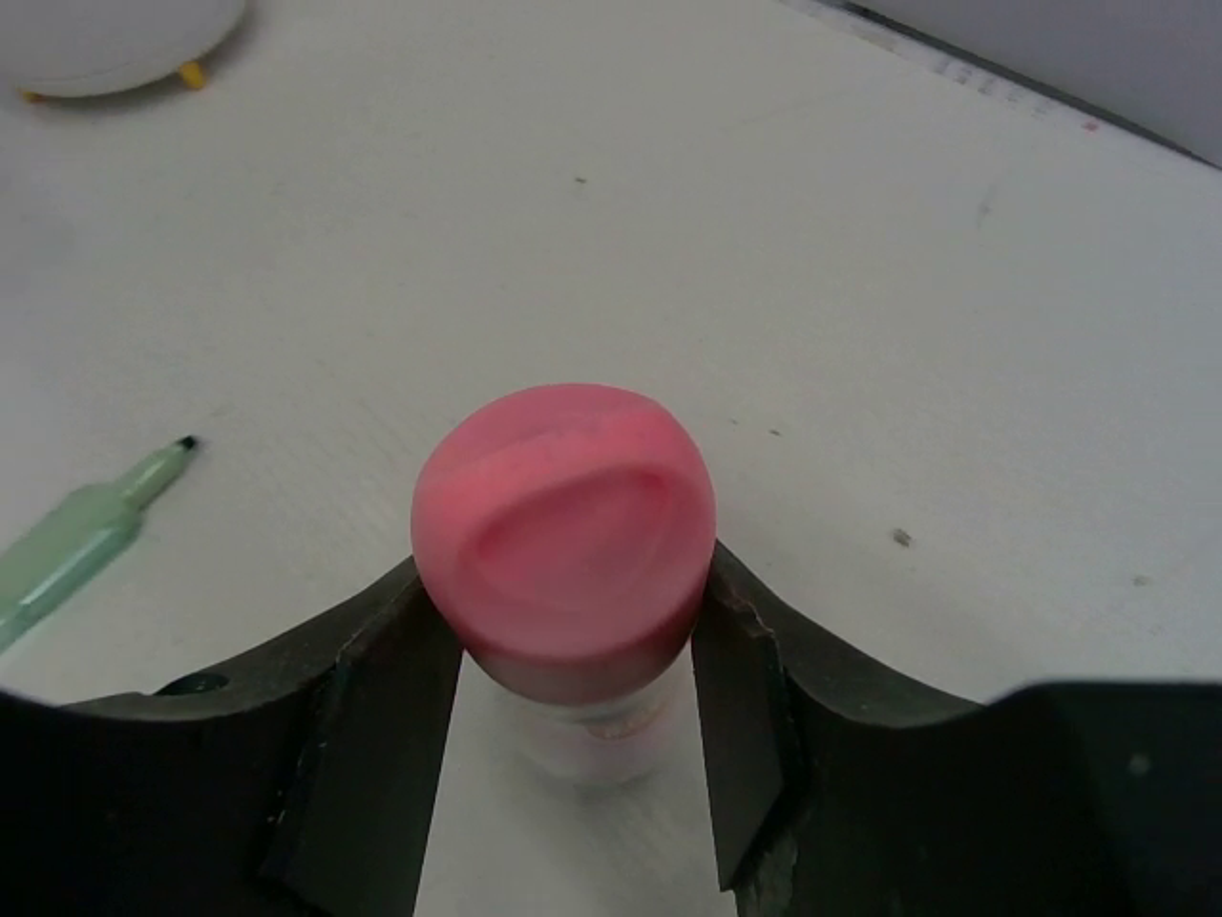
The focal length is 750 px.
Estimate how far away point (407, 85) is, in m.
0.377
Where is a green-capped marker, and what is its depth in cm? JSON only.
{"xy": [90, 526], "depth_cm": 25.0}
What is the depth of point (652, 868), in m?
0.203
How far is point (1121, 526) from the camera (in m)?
0.243
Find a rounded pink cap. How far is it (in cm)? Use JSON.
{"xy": [566, 507], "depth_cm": 9.0}
